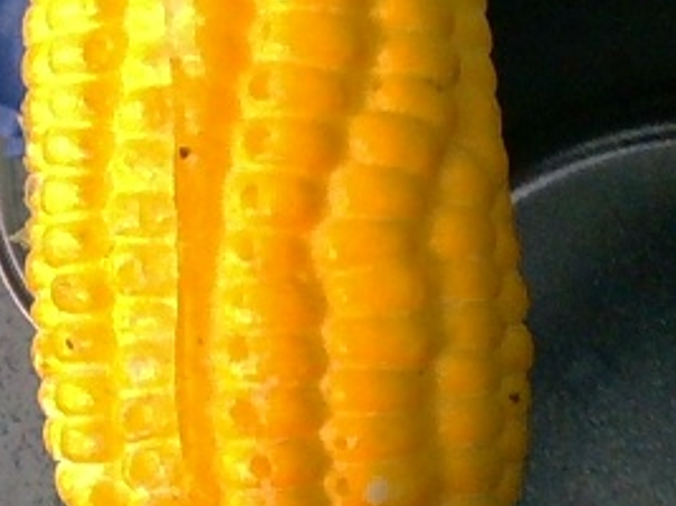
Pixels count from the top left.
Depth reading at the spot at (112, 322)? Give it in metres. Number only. 0.09
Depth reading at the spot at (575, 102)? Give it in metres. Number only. 0.19
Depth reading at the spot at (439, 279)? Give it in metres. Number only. 0.08
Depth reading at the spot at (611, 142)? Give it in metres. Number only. 0.21
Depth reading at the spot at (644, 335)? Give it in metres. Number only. 0.21
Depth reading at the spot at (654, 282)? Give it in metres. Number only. 0.20
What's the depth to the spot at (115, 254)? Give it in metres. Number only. 0.08
